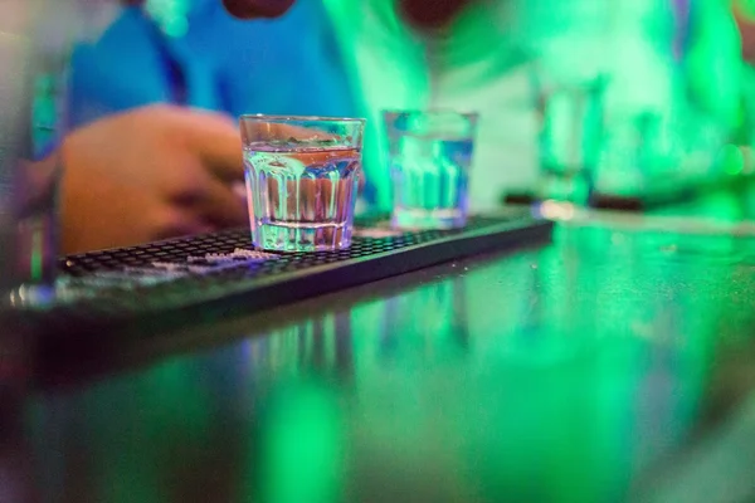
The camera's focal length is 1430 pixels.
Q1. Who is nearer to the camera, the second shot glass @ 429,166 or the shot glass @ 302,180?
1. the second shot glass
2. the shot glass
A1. 2.

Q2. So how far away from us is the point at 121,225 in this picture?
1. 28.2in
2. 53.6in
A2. 1.

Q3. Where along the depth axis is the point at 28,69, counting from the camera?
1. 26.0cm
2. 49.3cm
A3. 2.

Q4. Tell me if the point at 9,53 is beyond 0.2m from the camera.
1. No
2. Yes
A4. 2.

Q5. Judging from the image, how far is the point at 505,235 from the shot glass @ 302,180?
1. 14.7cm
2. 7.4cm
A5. 1.

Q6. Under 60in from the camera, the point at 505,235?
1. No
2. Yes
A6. 2.

